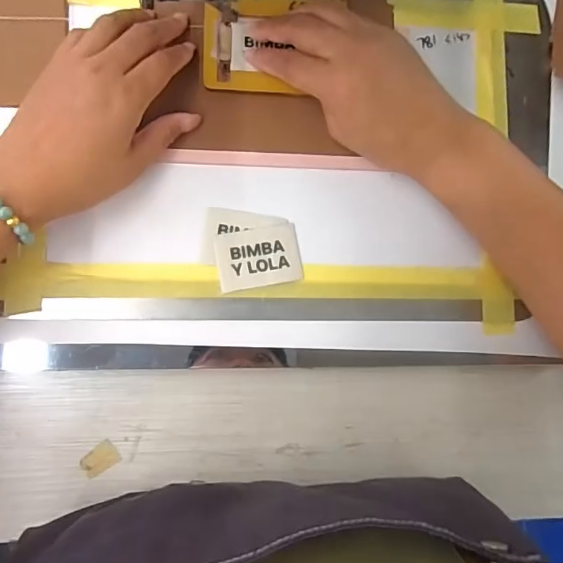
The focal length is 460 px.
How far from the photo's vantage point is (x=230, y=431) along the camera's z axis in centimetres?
33.6

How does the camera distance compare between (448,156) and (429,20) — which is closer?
(448,156)

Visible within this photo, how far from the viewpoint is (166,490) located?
10.12 inches

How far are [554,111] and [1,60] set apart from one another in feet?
1.367

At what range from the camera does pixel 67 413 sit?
31.9cm

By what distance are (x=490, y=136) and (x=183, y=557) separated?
29.0cm

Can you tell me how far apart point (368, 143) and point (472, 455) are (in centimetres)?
24.0

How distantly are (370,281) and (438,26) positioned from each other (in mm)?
209

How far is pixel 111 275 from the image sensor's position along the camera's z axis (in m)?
0.308

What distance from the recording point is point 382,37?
0.289m

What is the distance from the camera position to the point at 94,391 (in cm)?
32.3

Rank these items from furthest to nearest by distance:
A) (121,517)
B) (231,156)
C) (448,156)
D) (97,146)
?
(231,156) > (448,156) > (97,146) > (121,517)

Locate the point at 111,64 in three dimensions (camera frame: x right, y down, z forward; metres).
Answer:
(-0.104, -0.133, 0.267)

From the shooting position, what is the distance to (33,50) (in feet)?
1.034

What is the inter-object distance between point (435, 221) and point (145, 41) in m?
0.241

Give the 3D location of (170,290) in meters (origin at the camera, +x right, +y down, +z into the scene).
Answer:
(-0.078, 0.006, 0.318)

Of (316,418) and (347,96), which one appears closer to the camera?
(347,96)

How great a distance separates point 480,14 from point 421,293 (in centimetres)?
22.8

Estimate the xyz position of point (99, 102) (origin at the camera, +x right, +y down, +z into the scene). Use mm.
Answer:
(-107, -106, 259)

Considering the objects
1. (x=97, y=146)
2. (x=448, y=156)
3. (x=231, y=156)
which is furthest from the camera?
(x=231, y=156)

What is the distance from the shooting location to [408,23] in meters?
0.350

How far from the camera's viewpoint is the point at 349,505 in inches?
8.86

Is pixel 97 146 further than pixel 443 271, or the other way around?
pixel 443 271
